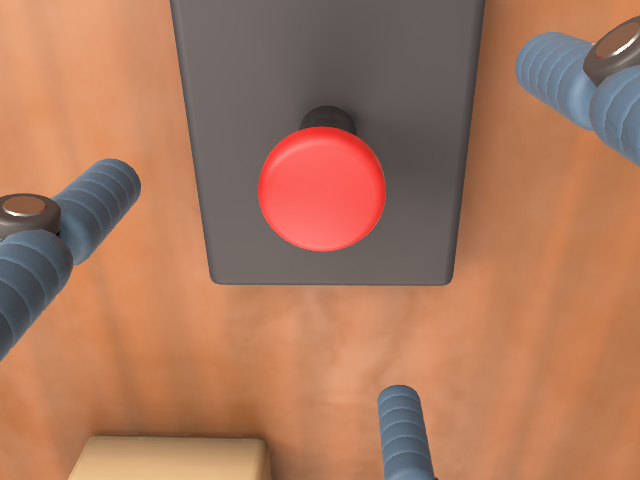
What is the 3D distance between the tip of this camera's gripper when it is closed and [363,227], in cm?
1.9

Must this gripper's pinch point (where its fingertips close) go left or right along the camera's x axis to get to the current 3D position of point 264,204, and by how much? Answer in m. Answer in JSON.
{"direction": "left", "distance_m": 0.028}

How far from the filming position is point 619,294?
330 millimetres

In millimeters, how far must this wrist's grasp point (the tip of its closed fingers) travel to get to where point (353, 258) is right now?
107

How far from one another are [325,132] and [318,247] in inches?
1.62

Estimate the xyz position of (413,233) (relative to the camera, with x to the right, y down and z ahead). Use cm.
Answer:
(4.6, -0.3, 26.4)

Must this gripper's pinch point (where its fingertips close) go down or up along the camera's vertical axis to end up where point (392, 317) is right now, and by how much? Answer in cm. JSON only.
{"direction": "down", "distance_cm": 5.2}

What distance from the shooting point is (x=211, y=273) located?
28.2cm

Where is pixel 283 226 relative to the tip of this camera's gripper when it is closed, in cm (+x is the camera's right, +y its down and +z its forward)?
(-2.2, -0.3, 1.9)

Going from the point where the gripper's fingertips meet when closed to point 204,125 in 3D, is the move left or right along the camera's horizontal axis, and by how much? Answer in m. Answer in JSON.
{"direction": "left", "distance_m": 0.061}

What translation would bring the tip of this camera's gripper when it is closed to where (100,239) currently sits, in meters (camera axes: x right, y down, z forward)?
(-0.064, 0.002, -0.033)

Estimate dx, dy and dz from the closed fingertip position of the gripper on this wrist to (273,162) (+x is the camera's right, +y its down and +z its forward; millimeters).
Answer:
(-24, -24, 8)

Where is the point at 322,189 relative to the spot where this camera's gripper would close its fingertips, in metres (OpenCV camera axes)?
(-0.008, -0.015, 0.012)

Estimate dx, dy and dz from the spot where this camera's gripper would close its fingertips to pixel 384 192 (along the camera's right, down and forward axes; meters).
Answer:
(0.013, -0.014, 0.013)

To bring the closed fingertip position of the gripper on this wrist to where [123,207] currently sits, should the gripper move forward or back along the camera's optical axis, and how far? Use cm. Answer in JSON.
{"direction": "back", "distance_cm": 2.1}

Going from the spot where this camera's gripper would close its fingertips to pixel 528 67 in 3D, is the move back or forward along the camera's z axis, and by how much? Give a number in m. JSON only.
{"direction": "back", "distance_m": 0.037}

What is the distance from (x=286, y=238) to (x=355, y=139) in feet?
0.138

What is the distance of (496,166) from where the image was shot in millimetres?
292

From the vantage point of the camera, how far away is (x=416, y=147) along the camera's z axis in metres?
0.242

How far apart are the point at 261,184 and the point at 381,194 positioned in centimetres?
4.0
